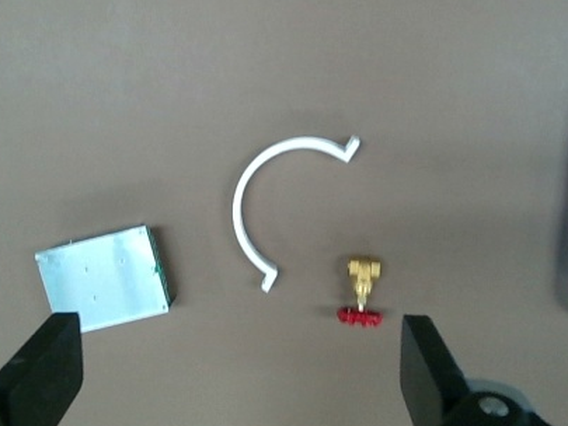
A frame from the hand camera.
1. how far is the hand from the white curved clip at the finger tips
44.1 cm
